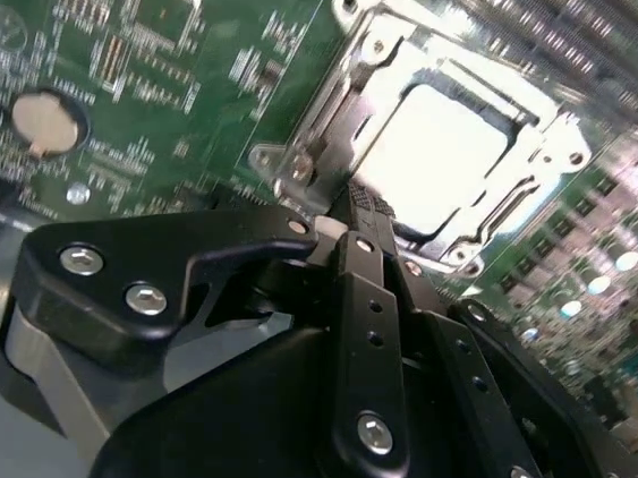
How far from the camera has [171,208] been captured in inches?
6.59

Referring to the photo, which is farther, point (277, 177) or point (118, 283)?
point (277, 177)

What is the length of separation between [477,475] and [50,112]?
152 mm

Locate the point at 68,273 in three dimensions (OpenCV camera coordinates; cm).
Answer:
(-3.7, 0.5, 6.7)

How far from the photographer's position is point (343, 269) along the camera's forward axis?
0.10m

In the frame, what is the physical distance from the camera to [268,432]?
0.06 metres

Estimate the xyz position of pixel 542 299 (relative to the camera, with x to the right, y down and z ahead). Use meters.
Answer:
(0.096, 0.026, 0.190)

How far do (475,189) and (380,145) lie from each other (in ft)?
0.12

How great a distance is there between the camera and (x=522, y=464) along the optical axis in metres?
0.07

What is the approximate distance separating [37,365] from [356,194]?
0.10 m

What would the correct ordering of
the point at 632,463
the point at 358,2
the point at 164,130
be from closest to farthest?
the point at 632,463 < the point at 358,2 < the point at 164,130

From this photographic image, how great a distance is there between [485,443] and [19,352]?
0.07m

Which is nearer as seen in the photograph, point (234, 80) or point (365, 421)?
point (365, 421)

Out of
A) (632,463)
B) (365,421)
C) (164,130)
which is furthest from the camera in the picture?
(164,130)

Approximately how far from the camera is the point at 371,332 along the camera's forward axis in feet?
0.27

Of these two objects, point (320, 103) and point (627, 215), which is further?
point (627, 215)

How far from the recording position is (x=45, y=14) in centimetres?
13.2

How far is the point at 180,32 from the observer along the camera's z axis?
13.4 centimetres

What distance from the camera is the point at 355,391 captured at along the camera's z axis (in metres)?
0.07

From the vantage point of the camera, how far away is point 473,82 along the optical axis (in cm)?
13.7

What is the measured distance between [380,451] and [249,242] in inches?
2.00

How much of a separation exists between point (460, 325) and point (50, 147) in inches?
5.46

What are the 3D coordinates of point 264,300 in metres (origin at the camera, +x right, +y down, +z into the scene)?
(-0.013, 0.015, 0.107)
